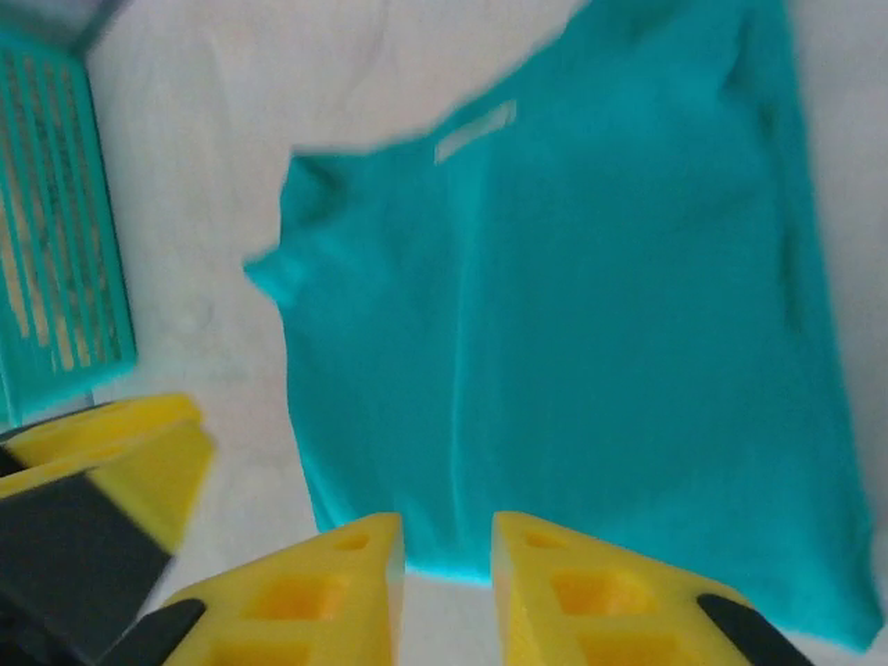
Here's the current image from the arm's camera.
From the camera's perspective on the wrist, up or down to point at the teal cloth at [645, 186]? up
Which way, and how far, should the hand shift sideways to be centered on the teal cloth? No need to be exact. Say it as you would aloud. right six centimetres
